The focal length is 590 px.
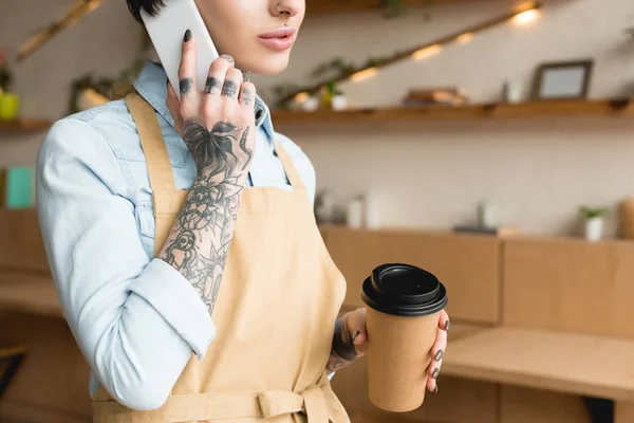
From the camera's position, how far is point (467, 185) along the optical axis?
296cm

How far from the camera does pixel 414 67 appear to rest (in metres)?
3.05

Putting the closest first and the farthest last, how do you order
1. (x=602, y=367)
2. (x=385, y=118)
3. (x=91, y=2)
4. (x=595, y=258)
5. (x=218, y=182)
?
(x=218, y=182) → (x=602, y=367) → (x=595, y=258) → (x=385, y=118) → (x=91, y=2)

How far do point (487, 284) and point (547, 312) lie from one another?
277mm

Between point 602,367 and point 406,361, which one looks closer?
point 406,361

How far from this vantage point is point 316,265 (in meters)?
1.06

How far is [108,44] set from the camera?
3941mm

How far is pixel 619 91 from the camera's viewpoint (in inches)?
103

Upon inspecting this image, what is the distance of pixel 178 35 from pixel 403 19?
2.35 m

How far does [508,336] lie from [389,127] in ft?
4.15

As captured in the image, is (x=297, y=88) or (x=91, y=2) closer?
(x=297, y=88)

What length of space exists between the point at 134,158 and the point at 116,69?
10.9ft

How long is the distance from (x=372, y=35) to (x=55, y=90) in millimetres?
2380

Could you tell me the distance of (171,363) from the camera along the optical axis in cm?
74

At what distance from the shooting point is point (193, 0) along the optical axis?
0.91 m

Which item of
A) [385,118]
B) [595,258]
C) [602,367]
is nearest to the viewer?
[602,367]

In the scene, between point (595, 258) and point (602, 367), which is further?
point (595, 258)

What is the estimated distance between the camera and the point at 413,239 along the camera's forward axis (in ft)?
9.25

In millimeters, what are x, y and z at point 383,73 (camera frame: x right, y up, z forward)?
(354, 739, 3137)

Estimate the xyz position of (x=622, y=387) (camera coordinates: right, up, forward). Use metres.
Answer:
(0.95, -0.55, 1.82)

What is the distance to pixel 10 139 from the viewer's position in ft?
14.0

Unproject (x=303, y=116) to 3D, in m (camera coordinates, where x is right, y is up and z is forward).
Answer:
(-0.07, 0.52, 3.20)

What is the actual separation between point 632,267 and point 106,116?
2256 millimetres
